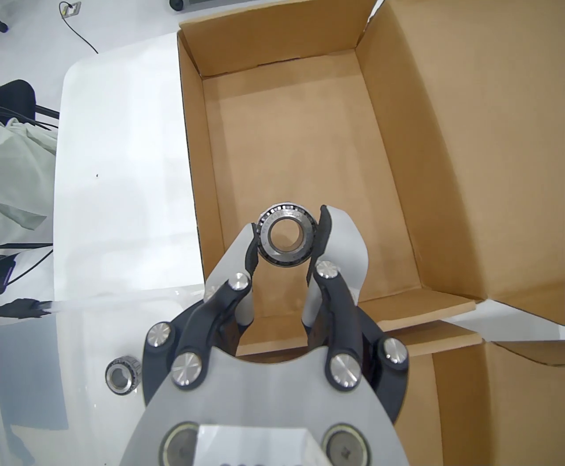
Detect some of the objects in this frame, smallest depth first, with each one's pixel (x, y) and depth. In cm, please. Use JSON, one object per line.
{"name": "brown cardboard box", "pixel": [438, 126], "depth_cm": 17.0}
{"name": "wall power outlet", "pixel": [67, 11], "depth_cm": 104.5}

